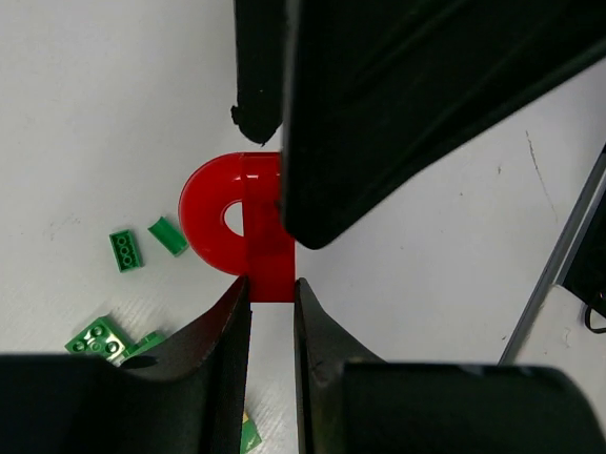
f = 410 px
estimated depth of the point at 527,298: 40.3 cm
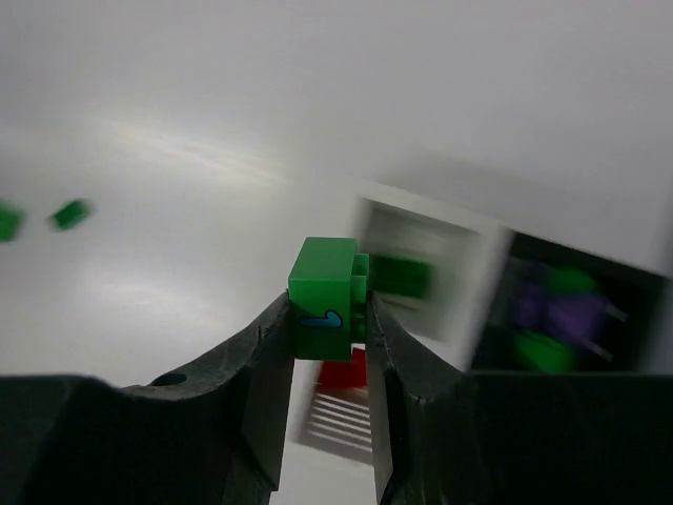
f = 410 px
estimated depth of the point at 497,81: 37.3 cm
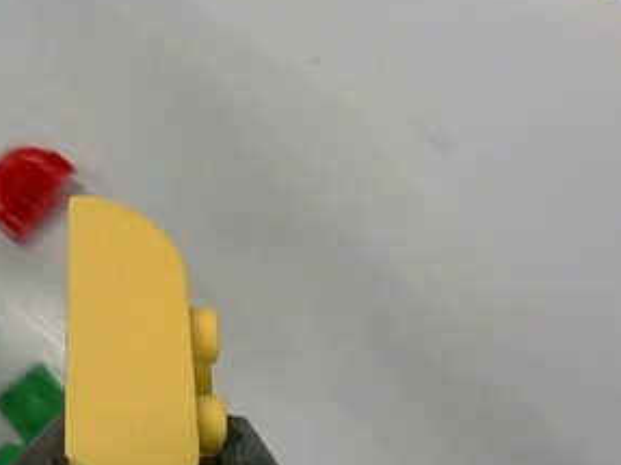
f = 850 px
estimated depth of the point at 122,91: 47.5 cm
